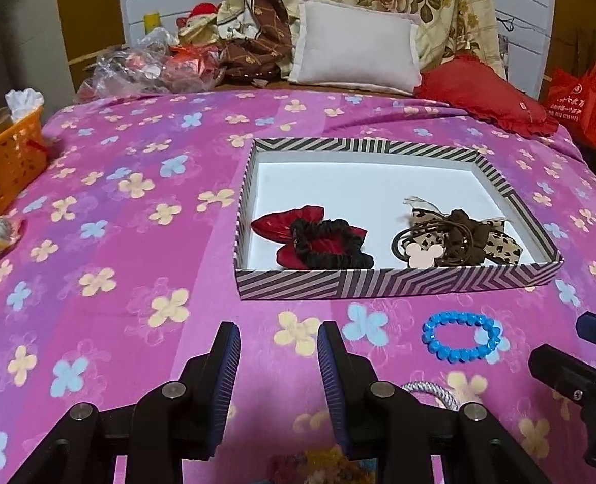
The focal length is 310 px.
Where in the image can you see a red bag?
[585, 108]

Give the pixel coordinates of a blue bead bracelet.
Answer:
[460, 337]

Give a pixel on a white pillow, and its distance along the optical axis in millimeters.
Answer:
(356,44), 799 millimeters

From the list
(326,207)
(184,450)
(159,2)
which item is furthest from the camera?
(159,2)

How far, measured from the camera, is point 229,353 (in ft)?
0.331

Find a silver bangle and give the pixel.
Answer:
(435,392)

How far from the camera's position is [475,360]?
204 millimetres

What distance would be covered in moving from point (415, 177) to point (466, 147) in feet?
0.655

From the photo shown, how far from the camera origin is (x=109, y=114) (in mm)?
597

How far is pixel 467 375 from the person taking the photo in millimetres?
196

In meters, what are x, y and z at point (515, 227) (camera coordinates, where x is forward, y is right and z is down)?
(0.318, 0.269, -0.020)

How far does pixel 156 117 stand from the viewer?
56.5 cm

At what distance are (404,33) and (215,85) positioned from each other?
642 millimetres

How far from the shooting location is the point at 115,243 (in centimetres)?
29.1

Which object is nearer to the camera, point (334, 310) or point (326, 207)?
point (334, 310)

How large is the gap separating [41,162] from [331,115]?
1.741ft

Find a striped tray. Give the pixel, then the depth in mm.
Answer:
(397, 283), 234 mm

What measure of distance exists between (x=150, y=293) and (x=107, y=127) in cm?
49.0

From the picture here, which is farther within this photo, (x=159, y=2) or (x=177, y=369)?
(x=159, y=2)

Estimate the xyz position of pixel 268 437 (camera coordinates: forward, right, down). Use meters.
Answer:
(0.167, -0.017, 0.122)

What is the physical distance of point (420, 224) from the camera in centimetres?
29.0

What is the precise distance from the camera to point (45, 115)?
1.107 metres
